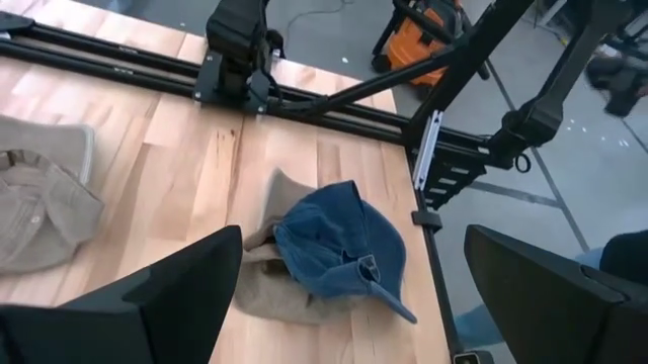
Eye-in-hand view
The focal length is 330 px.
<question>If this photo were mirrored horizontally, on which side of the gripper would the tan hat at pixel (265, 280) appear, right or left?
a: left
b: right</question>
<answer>b</answer>
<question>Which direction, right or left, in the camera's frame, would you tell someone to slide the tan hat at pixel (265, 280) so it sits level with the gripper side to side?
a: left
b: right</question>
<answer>b</answer>
